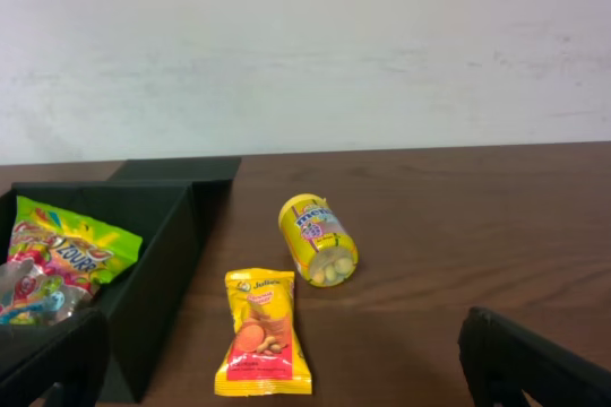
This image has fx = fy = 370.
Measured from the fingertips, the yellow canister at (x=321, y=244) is 0.220 metres away.
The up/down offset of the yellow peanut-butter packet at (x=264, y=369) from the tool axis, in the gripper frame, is 0.135 metres down.
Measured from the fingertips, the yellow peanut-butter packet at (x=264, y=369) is 0.173 metres away.
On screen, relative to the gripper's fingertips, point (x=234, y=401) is lower.
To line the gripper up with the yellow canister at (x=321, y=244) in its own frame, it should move 0.034 metres right and 0.091 metres down.
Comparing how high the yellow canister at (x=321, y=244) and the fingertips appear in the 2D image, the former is higher.
